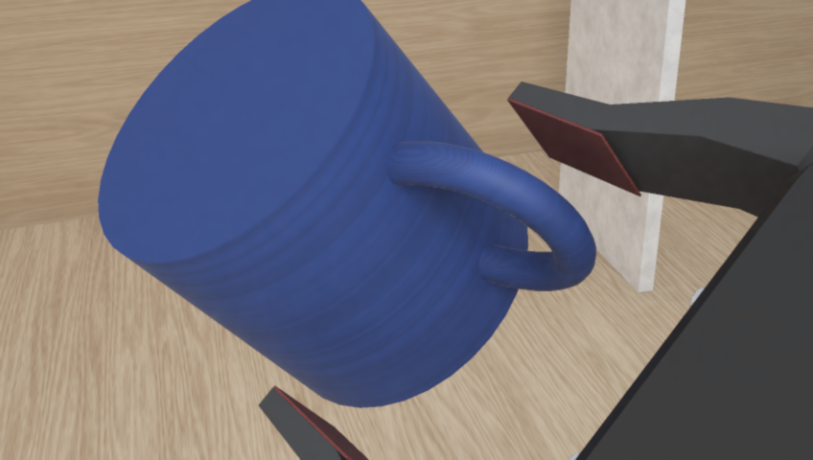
> How long would a straight line from the point at (180, 260) to the mug seen at (330, 203) be? Measure in centimeters. No need to be exact. Leave out the unit.
4
> I want the one farther from the camera, the mug seen at (330, 203) or the point at (290, 383).
point at (290, 383)
> How far away from the viewer does the point at (180, 260) sit? Measure in centimeters. No need to be exact. Leave out the unit.
22
